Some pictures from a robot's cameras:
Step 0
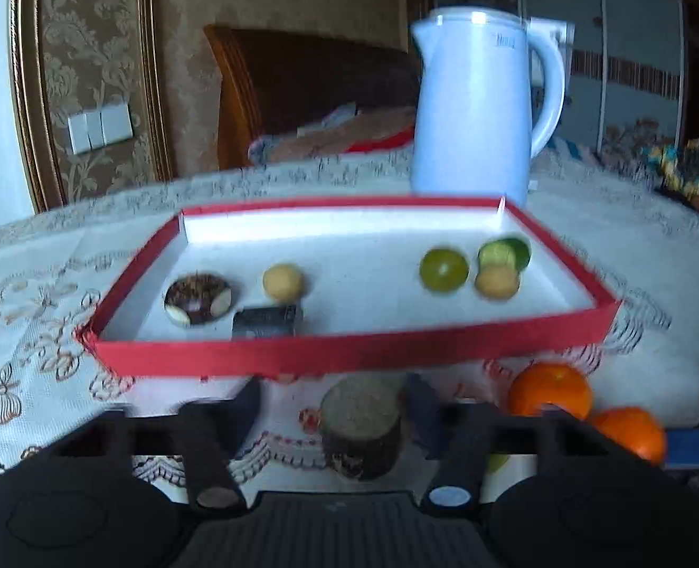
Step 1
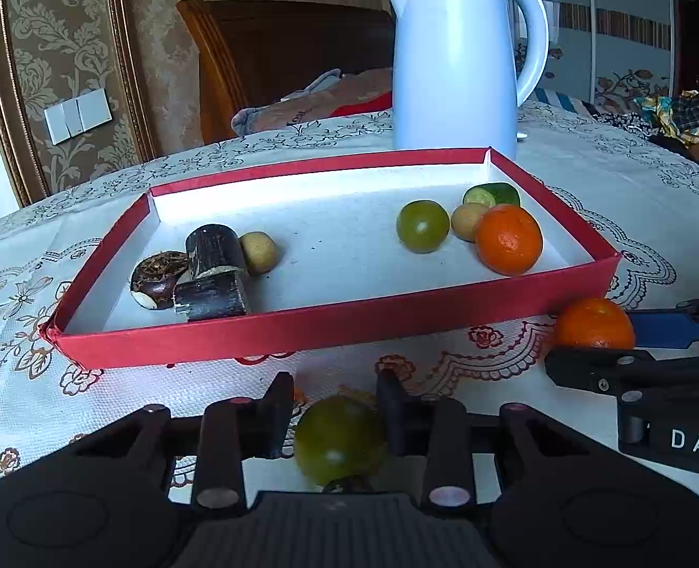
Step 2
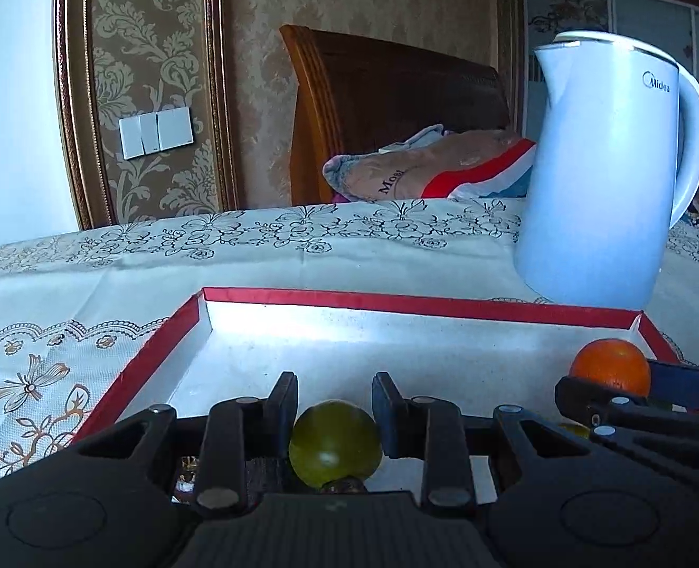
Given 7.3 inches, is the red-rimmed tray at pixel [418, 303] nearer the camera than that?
No.
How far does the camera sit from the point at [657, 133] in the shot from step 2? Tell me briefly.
Around 9.0 inches.
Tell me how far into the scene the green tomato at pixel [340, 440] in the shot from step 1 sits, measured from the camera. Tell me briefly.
Close to 4.7 inches.
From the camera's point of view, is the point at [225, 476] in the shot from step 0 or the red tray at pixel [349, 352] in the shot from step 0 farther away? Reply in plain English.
The red tray at pixel [349, 352] in the shot from step 0, I'd say.
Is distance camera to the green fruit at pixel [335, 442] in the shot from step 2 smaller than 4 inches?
No.
